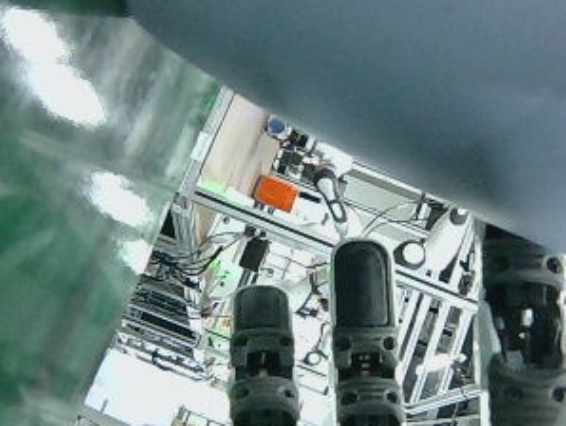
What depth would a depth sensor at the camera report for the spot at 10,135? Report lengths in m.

0.142 metres

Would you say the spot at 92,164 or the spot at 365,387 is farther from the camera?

the spot at 365,387

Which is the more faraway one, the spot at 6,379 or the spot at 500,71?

the spot at 6,379

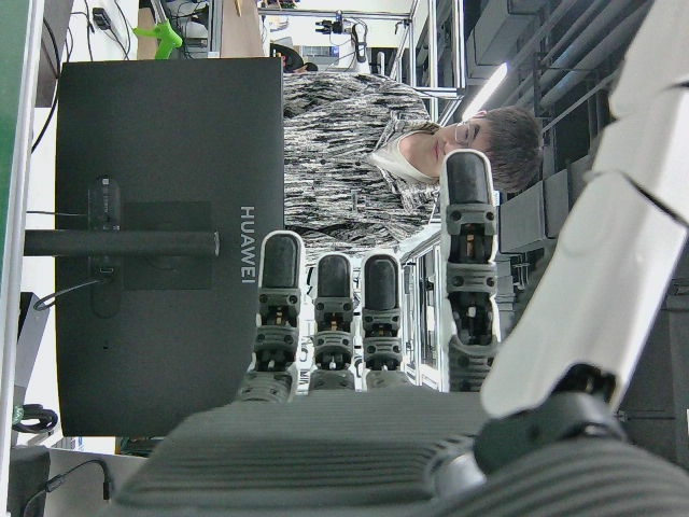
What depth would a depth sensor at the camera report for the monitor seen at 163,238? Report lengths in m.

0.616 metres

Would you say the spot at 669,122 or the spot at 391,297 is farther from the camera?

the spot at 391,297

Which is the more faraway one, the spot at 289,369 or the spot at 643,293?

the spot at 289,369

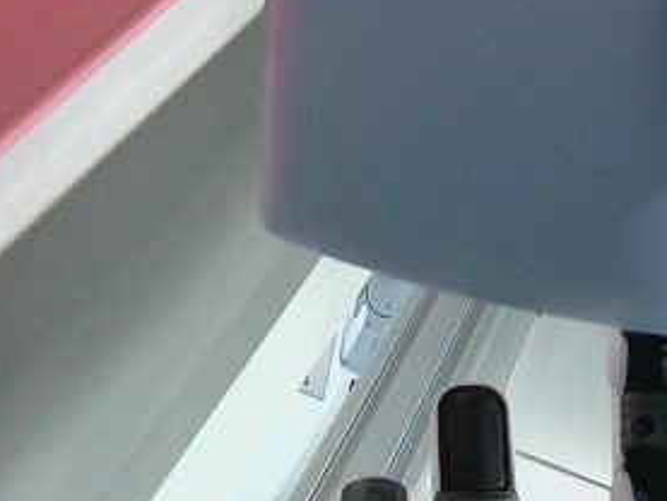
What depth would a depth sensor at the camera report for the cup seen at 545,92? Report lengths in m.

0.131 metres

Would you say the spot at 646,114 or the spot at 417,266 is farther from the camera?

the spot at 417,266

